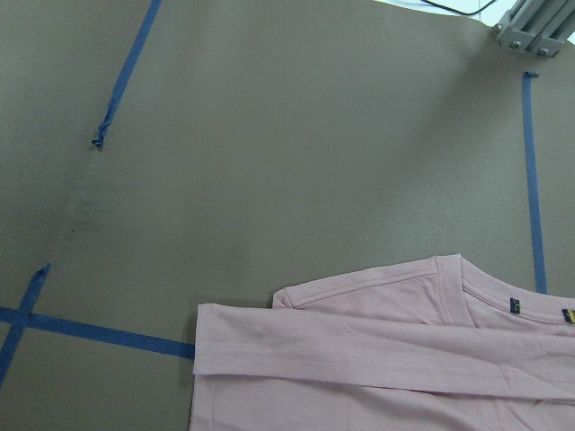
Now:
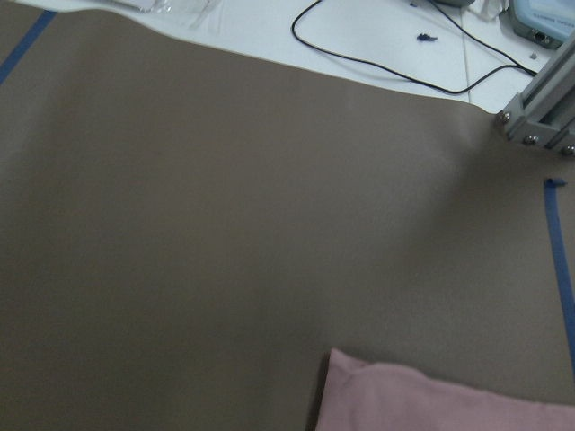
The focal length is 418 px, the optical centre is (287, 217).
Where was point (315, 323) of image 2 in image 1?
[368, 156]
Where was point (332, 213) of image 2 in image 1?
[377, 94]
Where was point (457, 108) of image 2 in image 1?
[464, 22]
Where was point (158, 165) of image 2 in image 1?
[264, 64]
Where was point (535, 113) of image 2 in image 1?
[518, 24]
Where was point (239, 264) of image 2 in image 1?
[320, 123]
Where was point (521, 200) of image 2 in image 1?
[505, 86]
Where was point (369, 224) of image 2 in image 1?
[401, 101]
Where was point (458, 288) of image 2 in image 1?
[457, 139]
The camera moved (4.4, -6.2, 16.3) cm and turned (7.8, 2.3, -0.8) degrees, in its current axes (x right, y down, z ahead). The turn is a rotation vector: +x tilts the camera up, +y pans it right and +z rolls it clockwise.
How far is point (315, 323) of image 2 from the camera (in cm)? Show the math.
Same point in image 1: (368, 156)
Lens distortion: small
Without the rotation = (368, 156) rotated by (-7.8, -2.3, 0.8) degrees = (350, 215)
Shift in y = 215 - 323 = -108 px
Pixels from centre = 215 - 217 = -2 px
Depth = (focal length × move down - pixels from centre × move ahead) / shift = (418 × (-6.2) - (-2) × 16.3) / (-108) = (-2591.6 - (-32.6)) / (-108) = -2559 / (-108) = 23.7 cm
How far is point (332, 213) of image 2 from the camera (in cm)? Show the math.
Same point in image 1: (377, 94)
Lens distortion: small
Without the rotation = (377, 94) rotated by (-7.8, -2.3, 0.8) degrees = (358, 156)
Shift in y = 156 - 213 = -57 px
Pixels from centre = 156 - 217 = -61 px
Depth = (focal length × move down - pixels from centre × move ahead) / shift = (418 × (-6.2) - (-61) × 16.3) / (-57) = (-2591.6 - (-994.3)) / (-57) = -1597.3 / (-57) = 28.0 cm
